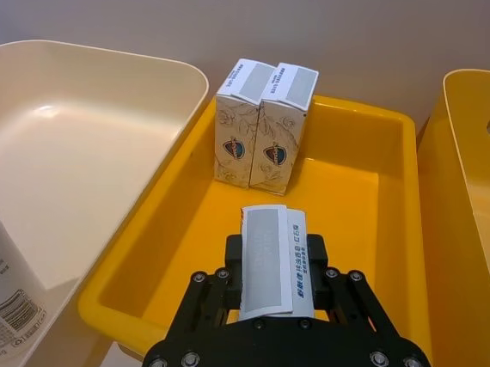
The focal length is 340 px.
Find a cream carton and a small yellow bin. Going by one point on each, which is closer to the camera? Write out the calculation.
Cream carton: at (240, 93), depth ≈ 25.6 cm
Small yellow bin: at (352, 183), depth ≈ 33.5 cm
Depths: 25.6 < 33.5
Answer: cream carton
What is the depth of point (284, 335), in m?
0.116
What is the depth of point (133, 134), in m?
0.376
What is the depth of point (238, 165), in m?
0.302
